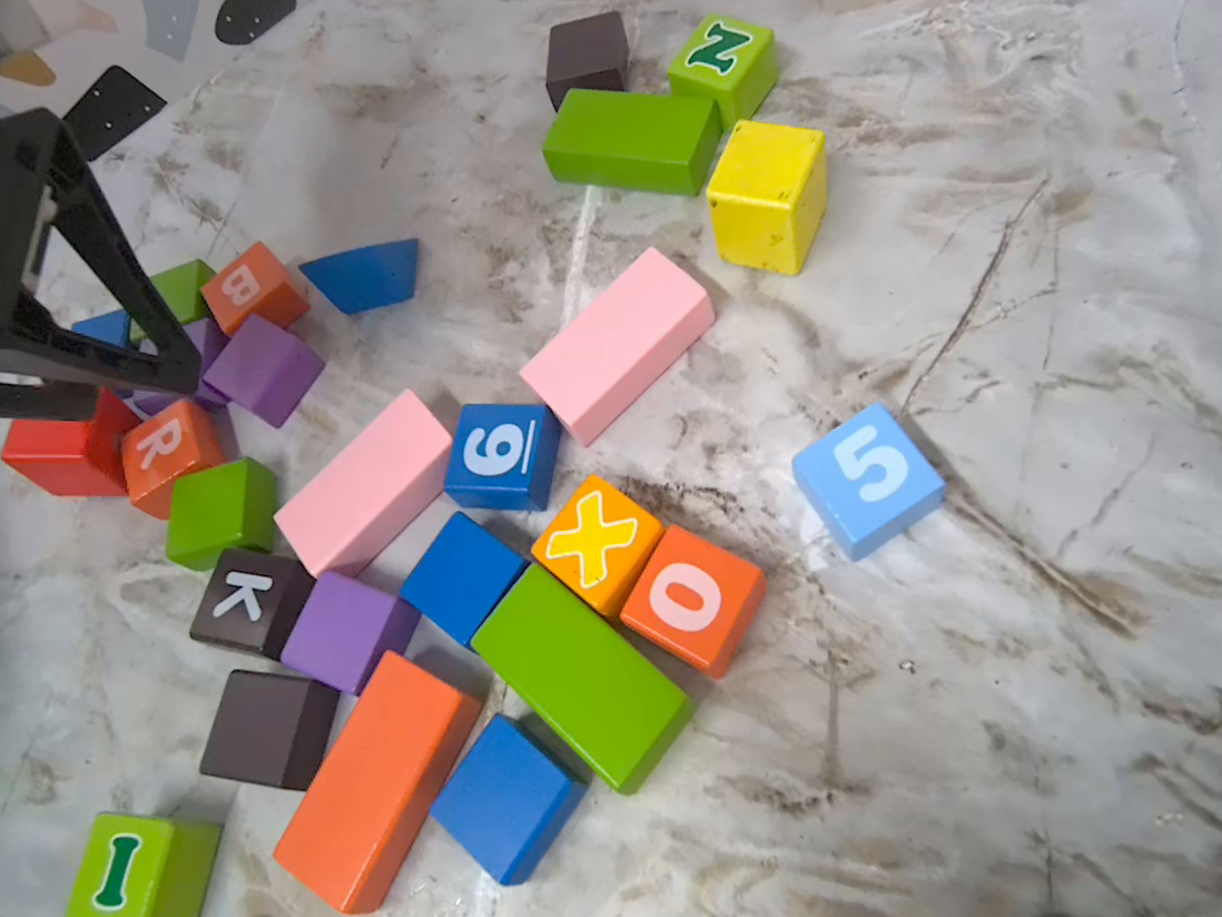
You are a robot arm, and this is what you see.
Operator: A caption banner slides in from one edge of the photo. From which edge, bottom or top, must it come to cover the long green block at pixel [552, 649] before the dark brown block at pixel [589, 46]?
Robot: Bottom.
Operator: If the camera photo were rotated 360 degrees, which side of the long green block at pixel [552, 649] would the plain yellow block at pixel [767, 189] appear on: left or right?
Robot: Right.
